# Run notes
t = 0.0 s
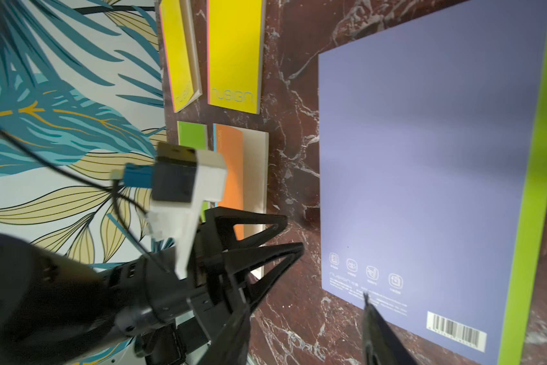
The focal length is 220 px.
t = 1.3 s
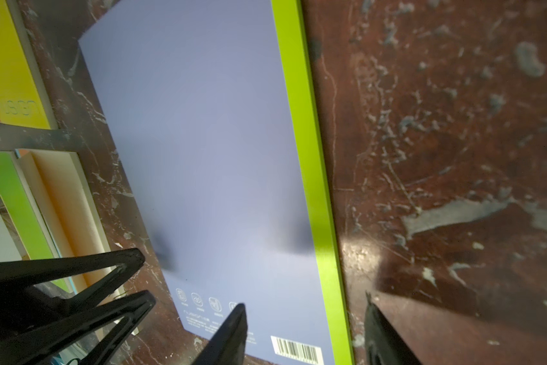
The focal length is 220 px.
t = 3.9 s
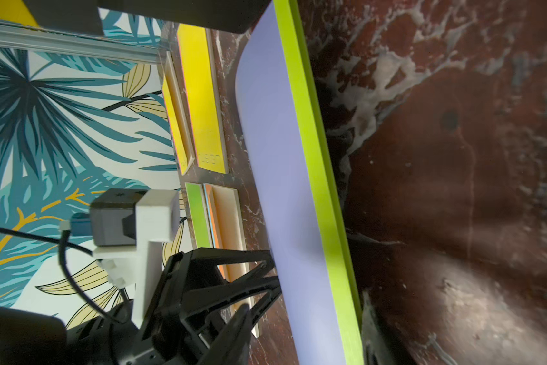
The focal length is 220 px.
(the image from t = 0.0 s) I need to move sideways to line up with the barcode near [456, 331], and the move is 112 millimetres to the right.
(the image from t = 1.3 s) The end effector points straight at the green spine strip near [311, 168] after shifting 3 millimetres to the right and 52 millimetres up.
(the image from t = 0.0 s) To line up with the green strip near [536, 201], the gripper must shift right.
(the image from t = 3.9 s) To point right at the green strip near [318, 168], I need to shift 5 millimetres to the right and 53 millimetres up.
